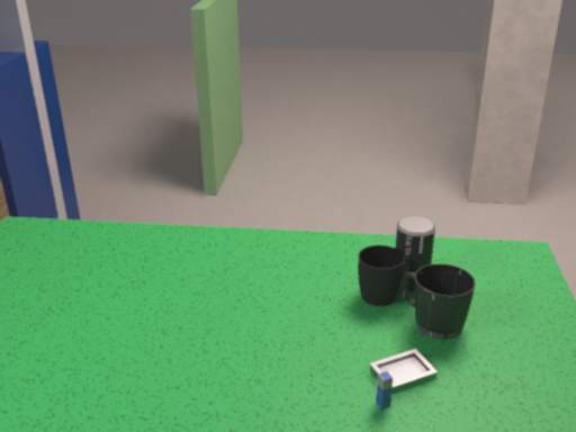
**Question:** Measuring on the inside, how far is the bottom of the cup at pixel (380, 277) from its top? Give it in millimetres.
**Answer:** About 79 millimeters.

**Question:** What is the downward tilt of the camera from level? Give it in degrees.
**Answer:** About 28 deg.

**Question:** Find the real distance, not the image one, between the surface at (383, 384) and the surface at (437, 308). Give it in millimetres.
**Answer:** About 181 millimeters.

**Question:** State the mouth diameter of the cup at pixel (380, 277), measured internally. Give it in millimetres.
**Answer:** About 76 millimeters.

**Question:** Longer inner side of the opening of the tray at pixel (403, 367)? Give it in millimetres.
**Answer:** About 67 millimeters.

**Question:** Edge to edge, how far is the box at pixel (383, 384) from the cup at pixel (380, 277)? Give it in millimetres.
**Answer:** About 216 millimeters.

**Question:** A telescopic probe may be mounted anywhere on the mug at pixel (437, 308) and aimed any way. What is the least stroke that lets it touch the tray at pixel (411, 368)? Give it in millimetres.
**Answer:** About 54 millimeters.

